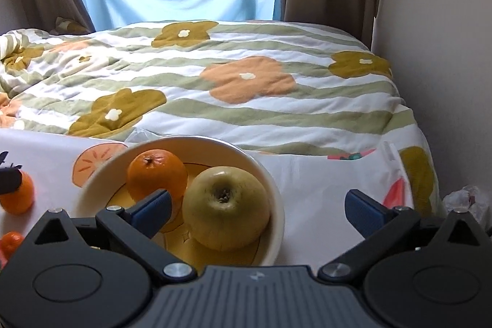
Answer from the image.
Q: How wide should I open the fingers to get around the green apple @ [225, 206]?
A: 7.0 cm, roughly.
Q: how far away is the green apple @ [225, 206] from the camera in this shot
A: Close to 19.4 cm.
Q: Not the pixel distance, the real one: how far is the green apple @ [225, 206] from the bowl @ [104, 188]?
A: Somewhere around 14.9 cm.
